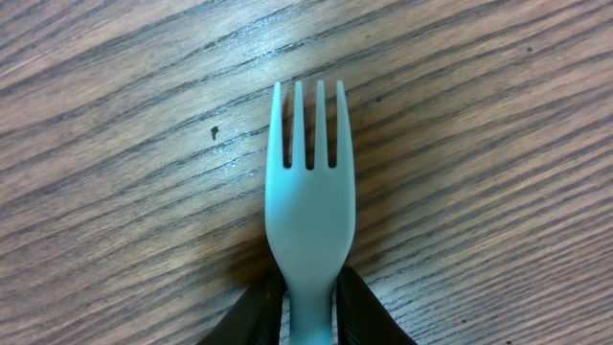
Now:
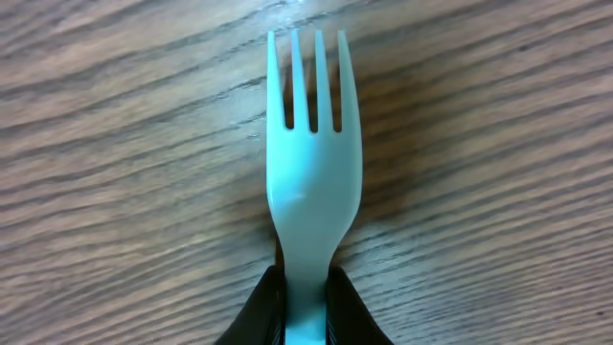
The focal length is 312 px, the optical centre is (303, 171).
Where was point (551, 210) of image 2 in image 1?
[439, 245]
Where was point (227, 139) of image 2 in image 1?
[113, 205]
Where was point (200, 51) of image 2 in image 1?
[77, 125]
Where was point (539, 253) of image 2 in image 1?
[438, 289]
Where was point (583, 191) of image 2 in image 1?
[464, 224]
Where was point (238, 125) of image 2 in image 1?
[123, 190]
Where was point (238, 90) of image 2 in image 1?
[117, 158]
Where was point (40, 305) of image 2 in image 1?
out of view
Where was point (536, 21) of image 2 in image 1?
[384, 74]
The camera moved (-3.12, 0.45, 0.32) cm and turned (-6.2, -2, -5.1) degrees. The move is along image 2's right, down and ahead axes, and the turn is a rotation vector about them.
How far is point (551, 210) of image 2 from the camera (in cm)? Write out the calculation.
Match in image 1: (439, 245)
Lens distortion: small
Without the rotation = (439, 245) rotated by (6.2, 2, 5.1) degrees = (443, 223)
Shift in x = 443 - 551 = -108 px
Pixels from centre = 443 - 303 = 140 px
Depth = (focal length * move right - pixels from centre * move ahead) / shift = (312 * (-3.12) - 140 * 0.32) / (-108) = (-973.44 - 44.8) / (-108) = -1018.24 / (-108) = 9.4 cm
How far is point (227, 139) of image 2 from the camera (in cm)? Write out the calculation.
Match in image 1: (113, 205)
Lens distortion: small
Without the rotation = (113, 205) rotated by (6.2, 2, 5.1) degrees = (127, 155)
Shift in x = 127 - 227 = -100 px
Pixels from centre = 127 - 303 = -176 px
Depth = (focal length * move right - pixels from centre * move ahead) / shift = (312 * (-3.12) - (-176) * 0.32) / (-100) = (-973.44 - (-56.32)) / (-100) = -917.12 / (-100) = 9.2 cm
